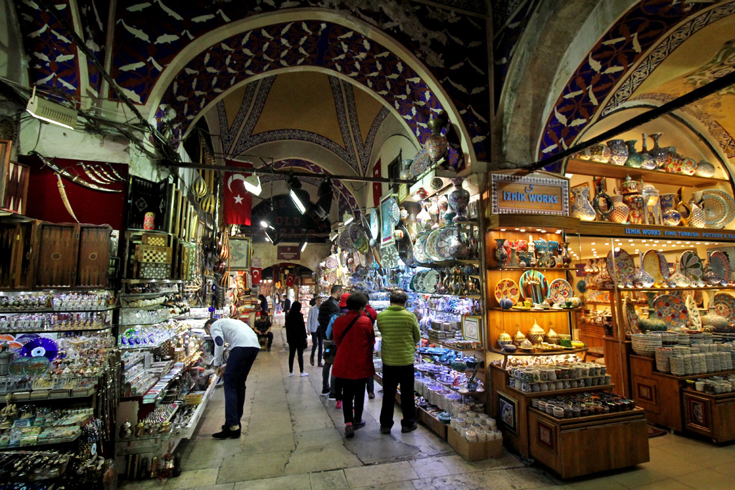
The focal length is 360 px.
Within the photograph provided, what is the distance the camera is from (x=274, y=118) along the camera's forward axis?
7.64 metres

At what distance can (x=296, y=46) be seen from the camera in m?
4.42

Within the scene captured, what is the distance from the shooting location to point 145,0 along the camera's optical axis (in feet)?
11.4

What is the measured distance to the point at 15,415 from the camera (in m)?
2.33

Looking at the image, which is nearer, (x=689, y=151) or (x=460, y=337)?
(x=460, y=337)

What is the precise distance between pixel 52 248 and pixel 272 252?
12657mm

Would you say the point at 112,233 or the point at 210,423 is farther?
the point at 210,423

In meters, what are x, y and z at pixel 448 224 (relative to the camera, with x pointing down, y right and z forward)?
(-0.24, 0.94, 4.20)

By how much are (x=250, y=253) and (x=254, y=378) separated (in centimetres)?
361

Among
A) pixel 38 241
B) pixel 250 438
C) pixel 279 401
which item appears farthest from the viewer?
pixel 279 401

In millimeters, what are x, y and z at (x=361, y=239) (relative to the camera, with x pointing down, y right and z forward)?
(-108, -133, 7449)

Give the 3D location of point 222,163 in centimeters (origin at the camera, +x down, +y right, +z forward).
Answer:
(-166, -298, 738)

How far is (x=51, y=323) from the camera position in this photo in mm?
2791

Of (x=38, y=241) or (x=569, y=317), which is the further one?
(x=569, y=317)

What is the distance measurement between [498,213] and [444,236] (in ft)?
2.37

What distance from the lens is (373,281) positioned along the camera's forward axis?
24.6ft

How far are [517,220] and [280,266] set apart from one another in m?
16.0

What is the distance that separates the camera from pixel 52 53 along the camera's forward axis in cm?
316

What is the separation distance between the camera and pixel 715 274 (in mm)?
4992

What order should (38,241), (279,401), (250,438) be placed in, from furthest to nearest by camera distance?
(279,401) > (250,438) > (38,241)

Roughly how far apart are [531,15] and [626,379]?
432 cm

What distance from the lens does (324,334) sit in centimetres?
585

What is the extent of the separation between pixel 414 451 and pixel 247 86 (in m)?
6.64
